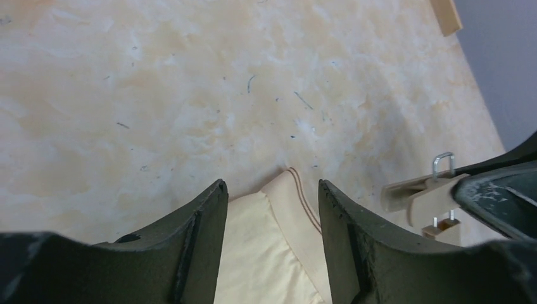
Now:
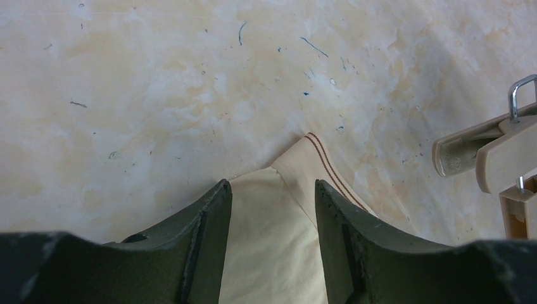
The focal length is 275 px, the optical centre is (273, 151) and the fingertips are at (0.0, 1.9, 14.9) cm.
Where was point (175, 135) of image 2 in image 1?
[191, 158]
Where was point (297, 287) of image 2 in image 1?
[267, 286]
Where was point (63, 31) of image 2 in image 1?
[118, 67]
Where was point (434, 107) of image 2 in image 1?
[387, 158]
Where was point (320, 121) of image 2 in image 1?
[300, 160]
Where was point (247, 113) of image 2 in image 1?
[247, 146]
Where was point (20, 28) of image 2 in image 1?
[88, 61]
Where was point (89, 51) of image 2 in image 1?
[136, 85]
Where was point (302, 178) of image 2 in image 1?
[282, 202]
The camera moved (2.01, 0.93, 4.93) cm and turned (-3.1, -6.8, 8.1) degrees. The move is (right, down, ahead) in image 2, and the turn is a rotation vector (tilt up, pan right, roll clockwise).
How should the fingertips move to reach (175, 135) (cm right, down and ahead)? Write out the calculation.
Same point in image 1: (191, 158)
Lens distortion: small
With the camera's turn undone = (191, 158) rotated by (3.1, 6.8, -8.1) degrees = (226, 152)
Shift in x = 226 - 175 = 51 px
Pixels from centre = 226 - 273 = -47 px
Depth = (focal length × move right - pixels from centre × move ahead) / shift = (275 × 2.01 - (-47) × 4.93) / 51 = (552.75 - (-231.71)) / 51 = 784.46 / 51 = 15.4 cm
Right of the camera = (x - centre x) × depth / focal length = (175 - 273) × 15.4 / 275 = -5.5 cm
Down from the camera = (y - centre y) × depth / focal length = (135 - 151) × 15.4 / 275 = -0.9 cm
Offset = (right, down, depth) - fingertips = (-5.5, -0.9, 15.4) - (0.0, 1.9, 14.9) = (-5.5, -2.8, 0.5) cm
Would closing now pinch that exact spot? no
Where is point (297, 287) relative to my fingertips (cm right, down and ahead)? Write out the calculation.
Same point in image 1: (267, 286)
Lens distortion: small
With the camera's turn undone = (267, 286) rotated by (3.1, 6.8, -8.1) degrees = (317, 266)
Shift in y = 266 - 287 = -21 px
Pixels from centre = 266 - 151 = 115 px
Depth = (focal length × move down - pixels from centre × move ahead) / shift = (275 × 0.93 - 115 × 4.93) / (-21) = (255.75 - 566.95) / (-21) = -311.2 / (-21) = 14.8 cm
Right of the camera = (x - centre x) × depth / focal length = (297 - 273) × 14.8 / 275 = 1.3 cm
Down from the camera = (y - centre y) × depth / focal length = (287 - 151) × 14.8 / 275 = 7.3 cm
Offset = (right, down, depth) - fingertips = (1.3, 7.3, 14.8) - (0.0, 1.9, 14.9) = (1.3, 5.4, -0.1) cm
Would closing now pinch that exact spot? no
